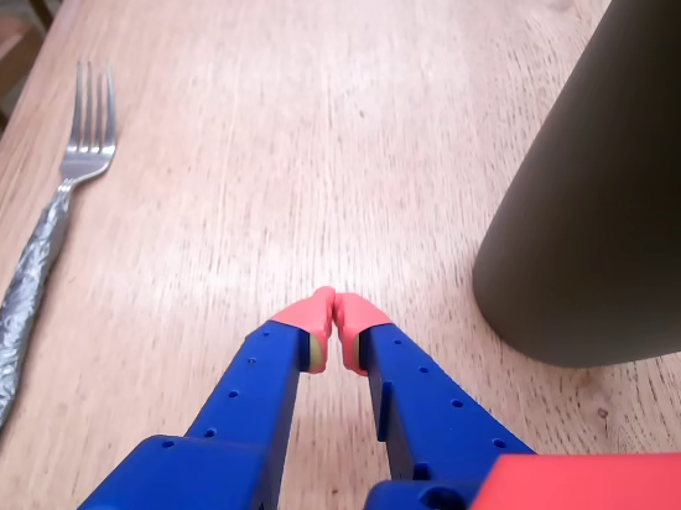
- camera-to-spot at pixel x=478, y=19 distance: 44 centimetres.
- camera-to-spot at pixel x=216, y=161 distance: 35 centimetres.
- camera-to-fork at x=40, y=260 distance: 29 centimetres.
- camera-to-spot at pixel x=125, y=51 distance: 40 centimetres.
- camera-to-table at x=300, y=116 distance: 37 centimetres.
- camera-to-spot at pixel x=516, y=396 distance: 27 centimetres.
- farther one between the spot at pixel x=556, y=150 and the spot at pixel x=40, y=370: The spot at pixel x=40, y=370.
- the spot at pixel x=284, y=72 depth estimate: 40 centimetres.
